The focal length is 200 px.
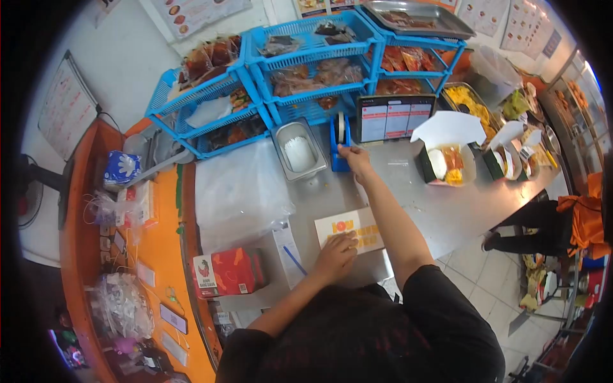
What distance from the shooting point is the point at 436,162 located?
0.503 meters

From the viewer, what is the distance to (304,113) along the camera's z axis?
62.3cm

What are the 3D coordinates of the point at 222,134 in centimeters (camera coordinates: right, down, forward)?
(-34.0, -23.4, 62.7)

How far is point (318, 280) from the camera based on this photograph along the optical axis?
1.298ft

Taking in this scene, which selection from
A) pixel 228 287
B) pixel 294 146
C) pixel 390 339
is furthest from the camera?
pixel 294 146

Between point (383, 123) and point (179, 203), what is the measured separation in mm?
755

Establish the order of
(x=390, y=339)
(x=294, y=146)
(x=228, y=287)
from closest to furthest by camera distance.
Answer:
(x=390, y=339)
(x=228, y=287)
(x=294, y=146)

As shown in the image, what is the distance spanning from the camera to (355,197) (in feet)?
1.846

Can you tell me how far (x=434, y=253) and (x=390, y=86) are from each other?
0.580 m

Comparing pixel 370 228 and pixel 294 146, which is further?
pixel 294 146

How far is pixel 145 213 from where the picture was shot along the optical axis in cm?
54.0

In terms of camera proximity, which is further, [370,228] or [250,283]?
[370,228]

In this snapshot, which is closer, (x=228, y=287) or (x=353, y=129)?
(x=228, y=287)

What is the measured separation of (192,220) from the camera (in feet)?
2.013

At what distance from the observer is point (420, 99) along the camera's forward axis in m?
0.449

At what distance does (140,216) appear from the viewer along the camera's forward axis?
1.722 feet

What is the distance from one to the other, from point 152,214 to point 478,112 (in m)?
1.356

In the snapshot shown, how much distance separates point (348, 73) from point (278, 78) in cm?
19.8

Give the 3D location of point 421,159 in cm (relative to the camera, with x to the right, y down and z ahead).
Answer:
(33.1, -12.6, 55.0)

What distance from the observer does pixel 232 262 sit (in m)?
0.411

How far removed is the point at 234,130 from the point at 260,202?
28.6cm

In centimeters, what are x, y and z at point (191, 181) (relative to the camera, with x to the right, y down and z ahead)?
(-48.3, -7.0, 64.5)

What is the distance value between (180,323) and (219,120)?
28.28 inches
